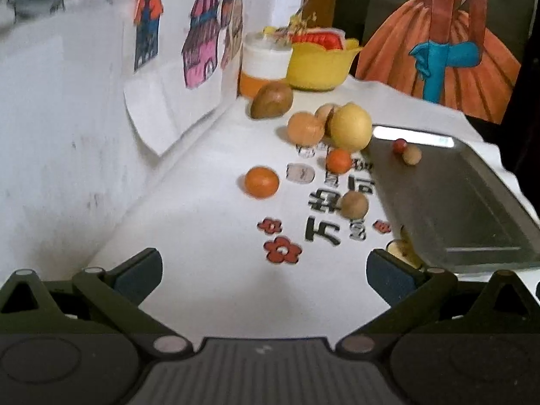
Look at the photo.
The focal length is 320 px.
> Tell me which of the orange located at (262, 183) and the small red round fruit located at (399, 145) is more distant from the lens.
The small red round fruit is the farther one.
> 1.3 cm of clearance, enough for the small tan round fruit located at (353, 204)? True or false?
false
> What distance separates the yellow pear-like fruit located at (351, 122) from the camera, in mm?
The camera is 392 mm from the yellow pear-like fruit located at (351, 122).
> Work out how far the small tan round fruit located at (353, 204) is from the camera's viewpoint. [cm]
It's 29.0 cm away.
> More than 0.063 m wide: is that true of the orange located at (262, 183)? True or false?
false
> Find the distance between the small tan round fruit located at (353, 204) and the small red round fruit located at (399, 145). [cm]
Estimated: 18.5 cm.
